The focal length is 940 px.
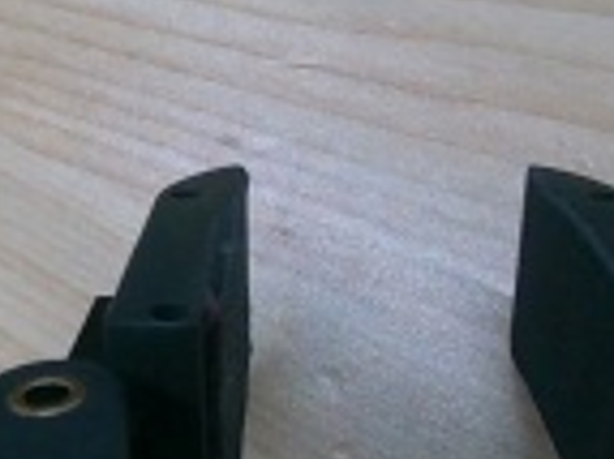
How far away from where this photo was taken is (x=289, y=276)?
0.119 m

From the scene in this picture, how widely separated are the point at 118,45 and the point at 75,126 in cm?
1.6

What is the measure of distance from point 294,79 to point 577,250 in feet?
0.210

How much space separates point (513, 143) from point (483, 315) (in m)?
0.026

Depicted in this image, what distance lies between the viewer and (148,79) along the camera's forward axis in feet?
0.453

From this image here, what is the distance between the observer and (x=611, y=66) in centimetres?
13.0

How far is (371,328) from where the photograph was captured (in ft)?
0.377

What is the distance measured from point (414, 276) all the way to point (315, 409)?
0.021 meters

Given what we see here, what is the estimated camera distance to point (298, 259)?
12.1 centimetres

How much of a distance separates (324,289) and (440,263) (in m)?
0.015

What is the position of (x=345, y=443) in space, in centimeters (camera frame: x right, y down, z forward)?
(0.4, 2.5, 10.8)

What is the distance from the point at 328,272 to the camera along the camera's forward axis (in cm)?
11.9

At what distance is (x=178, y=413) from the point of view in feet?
0.236

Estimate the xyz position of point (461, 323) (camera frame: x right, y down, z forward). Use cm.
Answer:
(1.9, 1.1, 11.4)

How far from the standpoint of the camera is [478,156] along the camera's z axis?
125mm

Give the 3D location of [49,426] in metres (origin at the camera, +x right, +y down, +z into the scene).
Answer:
(-0.018, 0.014, 0.065)

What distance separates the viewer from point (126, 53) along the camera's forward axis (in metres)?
0.141
